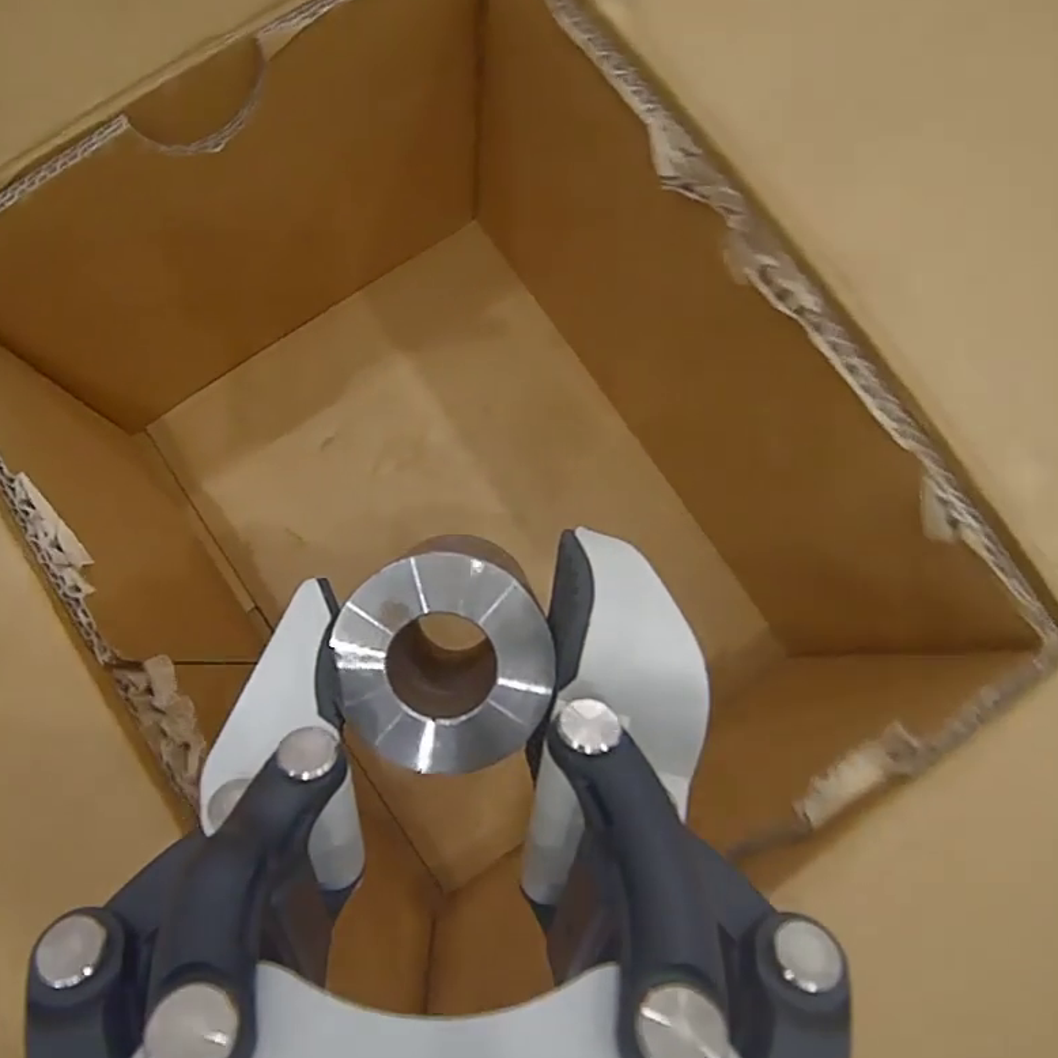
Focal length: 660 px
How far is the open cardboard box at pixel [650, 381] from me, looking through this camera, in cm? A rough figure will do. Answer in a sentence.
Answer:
The distance from the camera to the open cardboard box at pixel [650, 381] is 31 cm.
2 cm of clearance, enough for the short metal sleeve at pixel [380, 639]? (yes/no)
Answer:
no
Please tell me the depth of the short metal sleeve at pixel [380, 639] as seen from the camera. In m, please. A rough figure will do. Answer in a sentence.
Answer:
The depth of the short metal sleeve at pixel [380, 639] is 0.12 m.
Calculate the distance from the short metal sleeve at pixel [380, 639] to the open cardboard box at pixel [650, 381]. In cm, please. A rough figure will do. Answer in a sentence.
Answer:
The estimated distance from the open cardboard box at pixel [650, 381] to the short metal sleeve at pixel [380, 639] is 24 cm.
